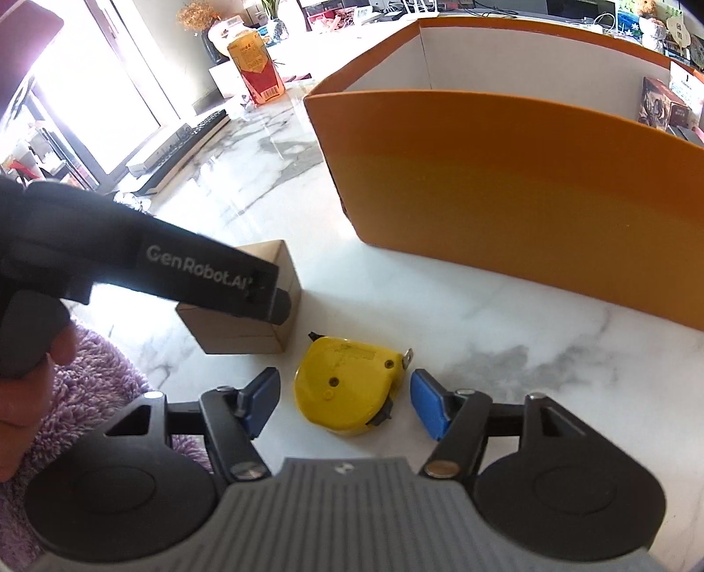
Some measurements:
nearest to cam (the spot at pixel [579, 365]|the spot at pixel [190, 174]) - The spot at pixel [579, 365]
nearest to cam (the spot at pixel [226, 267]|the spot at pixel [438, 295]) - The spot at pixel [226, 267]
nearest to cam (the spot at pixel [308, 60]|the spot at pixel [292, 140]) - The spot at pixel [292, 140]
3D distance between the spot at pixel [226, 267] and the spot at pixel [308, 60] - 2094mm
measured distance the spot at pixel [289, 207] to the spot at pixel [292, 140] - 132mm
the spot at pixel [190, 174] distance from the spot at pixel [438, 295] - 371mm
